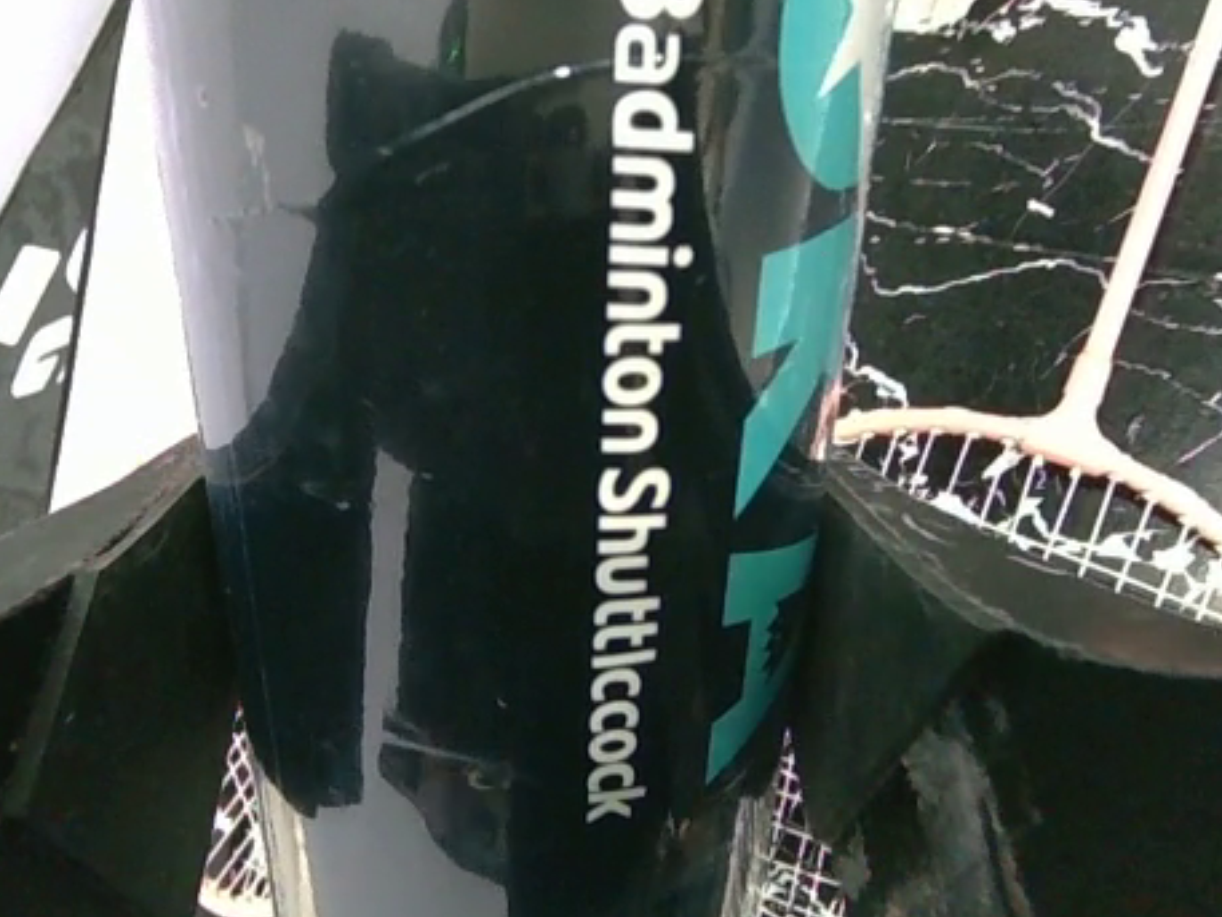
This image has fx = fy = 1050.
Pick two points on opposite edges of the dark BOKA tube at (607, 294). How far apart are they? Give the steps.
Actual size ~ 5.8 cm
Edges: (183, 294), (848, 294)
Apparent size = 848 - 183 = 665 px
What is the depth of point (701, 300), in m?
0.080
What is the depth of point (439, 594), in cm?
8.7
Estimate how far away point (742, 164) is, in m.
0.077
